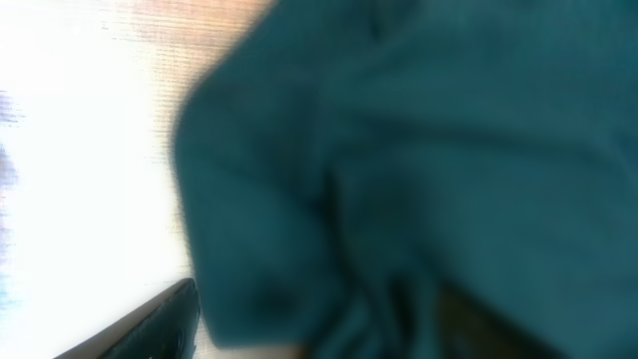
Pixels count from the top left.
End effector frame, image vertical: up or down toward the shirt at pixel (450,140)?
up
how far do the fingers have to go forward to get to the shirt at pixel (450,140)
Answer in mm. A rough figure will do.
around 104 millimeters
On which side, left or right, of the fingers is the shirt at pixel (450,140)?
right
